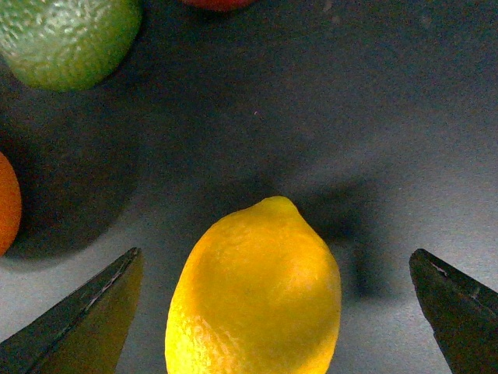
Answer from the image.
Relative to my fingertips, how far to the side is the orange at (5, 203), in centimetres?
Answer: left 13.9cm
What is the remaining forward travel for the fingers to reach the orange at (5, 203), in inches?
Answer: 2.5in
